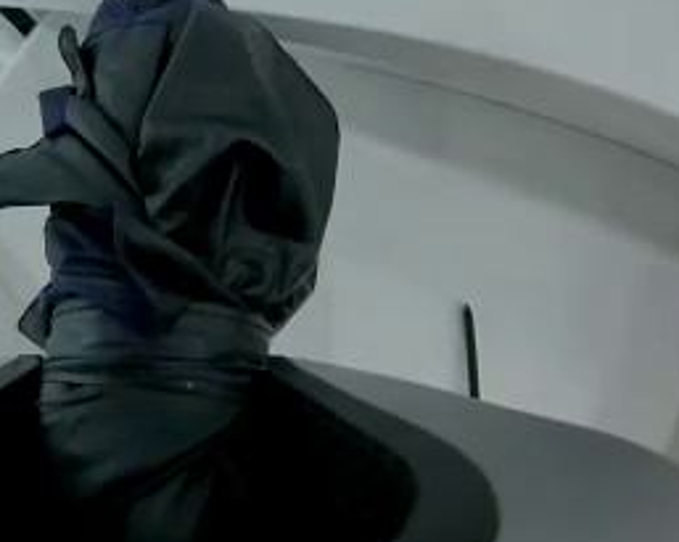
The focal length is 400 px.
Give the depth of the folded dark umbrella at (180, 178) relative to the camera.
It's about 83 millimetres away.
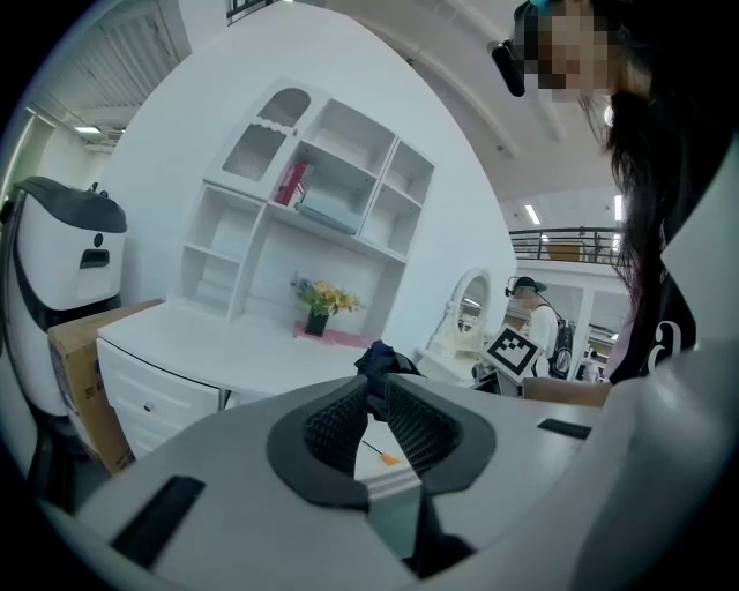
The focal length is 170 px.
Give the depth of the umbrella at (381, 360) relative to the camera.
It's about 259 millimetres away.
